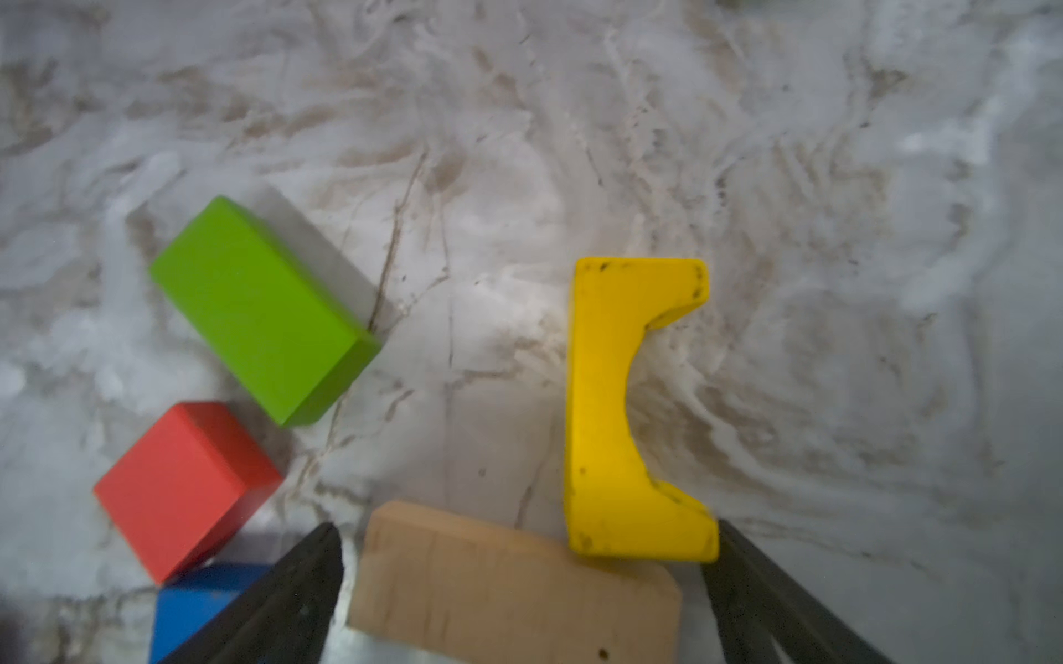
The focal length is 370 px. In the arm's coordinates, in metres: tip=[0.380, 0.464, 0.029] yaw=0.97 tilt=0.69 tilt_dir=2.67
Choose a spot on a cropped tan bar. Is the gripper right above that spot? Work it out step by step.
Cropped tan bar: at (512, 592)
Spot straight below the gripper: (519, 541)
Offset right in the image ≈ -0.001 m
Offset up in the image ≈ -0.009 m
Image right, in the arm's axes = (cos(yaw), sin(yaw)) = (cos(0.97), sin(0.97)) = (0.565, 0.825)
Image up, in the arm's axes = (-sin(yaw), cos(yaw)) = (-0.825, 0.565)
Move = offset right · image right + offset up · image up = -0.001 · (0.565, 0.825) + (-0.009) · (-0.825, 0.565) = (0.007, -0.006) m
New position = tip + move = (0.380, 0.464) + (0.007, -0.006) = (0.387, 0.458) m
Length of the move = √(0.007² + (-0.006)²) = 0.009 m
Lined up (within 0.02 m)? 0.009 < 0.02, so yes
